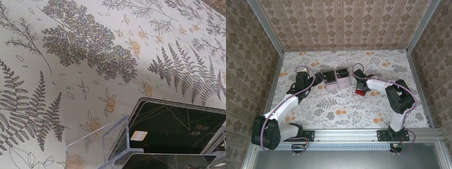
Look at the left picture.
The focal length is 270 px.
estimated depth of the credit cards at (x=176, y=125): 190 millimeters
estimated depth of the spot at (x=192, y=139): 208 millimeters
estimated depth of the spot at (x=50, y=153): 237 millimeters
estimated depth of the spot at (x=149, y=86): 339 millimeters
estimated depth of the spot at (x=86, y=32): 318 millimeters
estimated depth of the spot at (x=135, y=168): 181 millimeters
